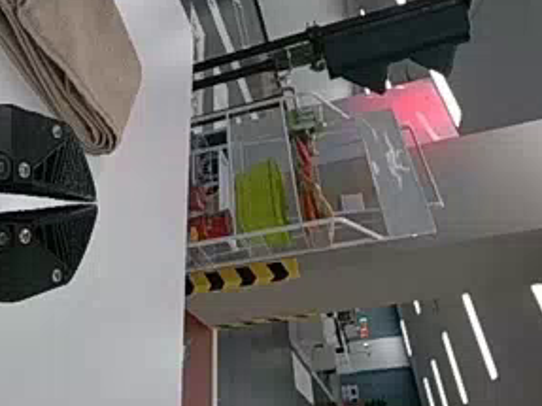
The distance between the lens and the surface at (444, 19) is 213 cm.
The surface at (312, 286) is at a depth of 254 cm.
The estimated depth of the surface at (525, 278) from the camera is 267 cm.
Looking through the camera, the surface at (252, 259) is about 196 cm away.
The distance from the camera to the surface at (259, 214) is 174 cm.
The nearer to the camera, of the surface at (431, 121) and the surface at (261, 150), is the surface at (261, 150).
